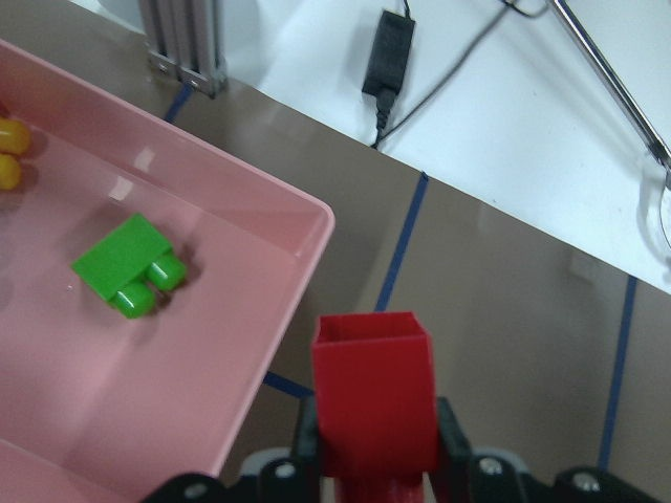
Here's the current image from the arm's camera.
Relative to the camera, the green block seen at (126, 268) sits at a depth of 0.36 meters.
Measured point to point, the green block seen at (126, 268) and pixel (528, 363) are 0.35 meters apart.
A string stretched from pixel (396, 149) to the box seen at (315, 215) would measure 0.25 meters.
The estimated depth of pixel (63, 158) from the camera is 0.40 meters.
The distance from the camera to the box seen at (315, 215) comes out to 0.34 meters.
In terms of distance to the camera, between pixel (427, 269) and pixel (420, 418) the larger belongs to pixel (427, 269).
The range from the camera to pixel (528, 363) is 0.44 meters.
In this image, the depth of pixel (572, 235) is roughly 0.56 meters.
